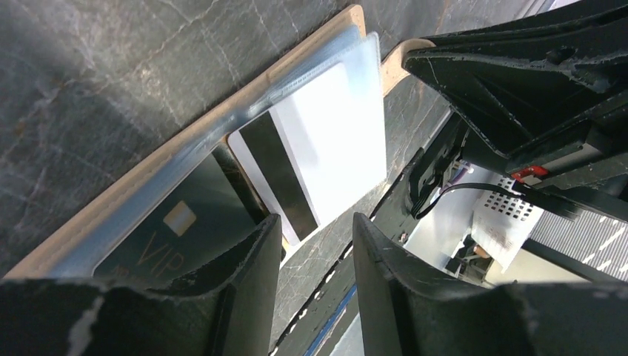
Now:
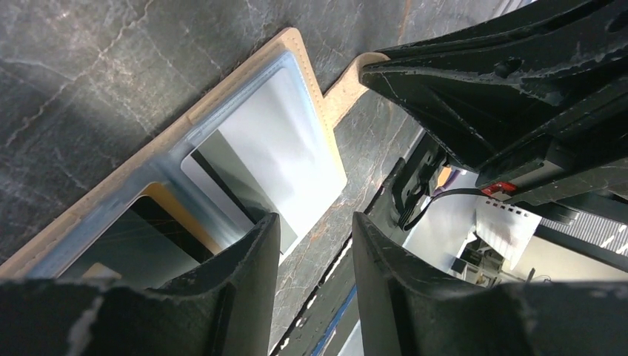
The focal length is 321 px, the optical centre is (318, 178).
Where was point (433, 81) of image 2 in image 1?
[477, 67]
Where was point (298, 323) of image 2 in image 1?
[316, 296]
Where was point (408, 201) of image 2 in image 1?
[423, 190]
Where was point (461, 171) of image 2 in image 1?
[469, 169]
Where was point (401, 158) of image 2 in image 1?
[420, 147]
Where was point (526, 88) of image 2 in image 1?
[576, 75]
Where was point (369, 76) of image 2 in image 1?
[414, 61]
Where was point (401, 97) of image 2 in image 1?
[441, 83]
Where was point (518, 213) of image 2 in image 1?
[515, 217]
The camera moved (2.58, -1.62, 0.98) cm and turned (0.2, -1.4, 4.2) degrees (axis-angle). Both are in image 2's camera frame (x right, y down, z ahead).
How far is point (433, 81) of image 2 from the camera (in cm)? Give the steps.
In image 1: (477, 67)
Lens distortion: small
Corrected for the turn = (477, 67) rotated by (-0.2, 1.4, -4.2) degrees = (478, 55)
Parallax in x = 478 - 433 = 45 px
Pixels from centre = 478 - 318 = 160 px
Depth = (focal length * move right - pixels from centre * move ahead) / parallax = (321 * 2.58 - 160 * 0.98) / 45 = (828.18 - 156.8) / 45 = 671.38 / 45 = 14.9 cm
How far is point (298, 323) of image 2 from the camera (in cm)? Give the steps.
In image 1: (316, 296)
Lens distortion: small
Corrected for the turn = (316, 296) rotated by (-0.2, 1.4, -4.2) degrees = (333, 297)
Parallax in x = 333 - 298 = 35 px
Pixels from centre = 333 - 318 = 15 px
Depth = (focal length * move right - pixels from centre * move ahead) / parallax = (321 * 2.58 - 15 * 0.98) / 35 = (828.18 - 14.7) / 35 = 813.48 / 35 = 23.2 cm
